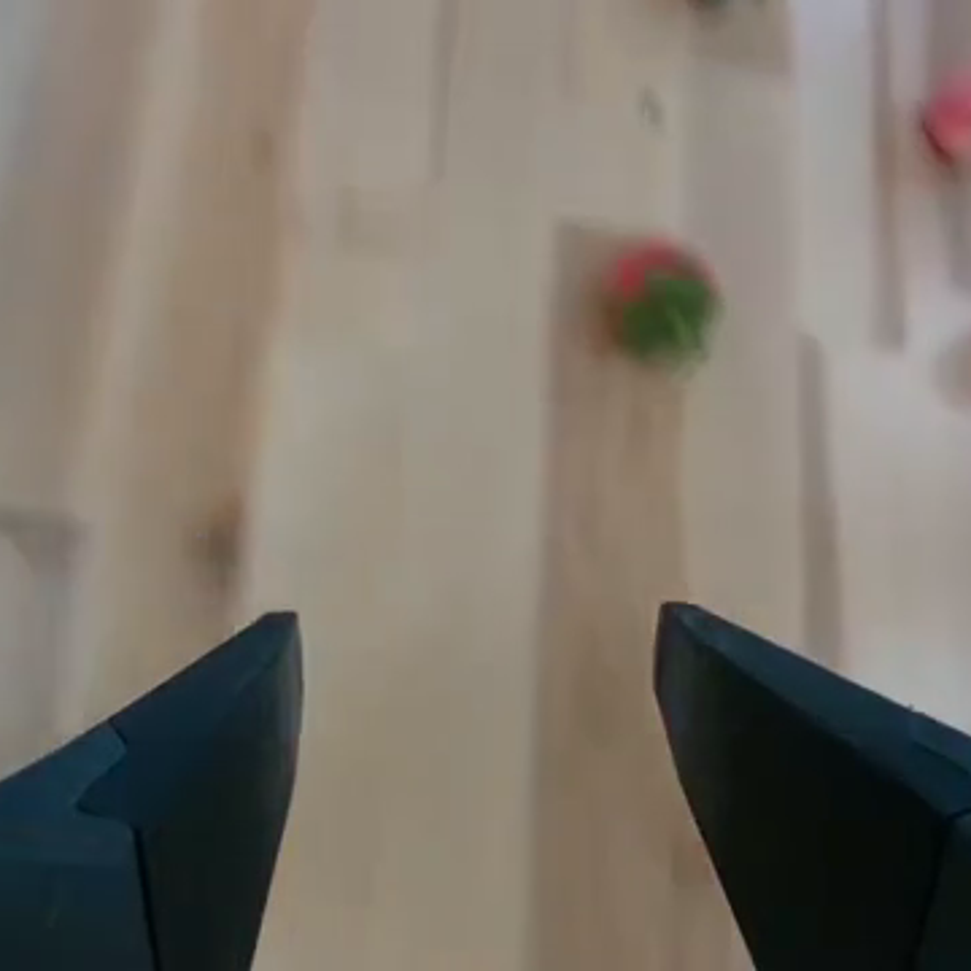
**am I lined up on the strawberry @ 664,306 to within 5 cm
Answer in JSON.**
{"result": false}

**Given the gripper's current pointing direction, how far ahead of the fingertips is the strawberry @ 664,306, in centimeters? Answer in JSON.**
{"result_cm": 16.8}

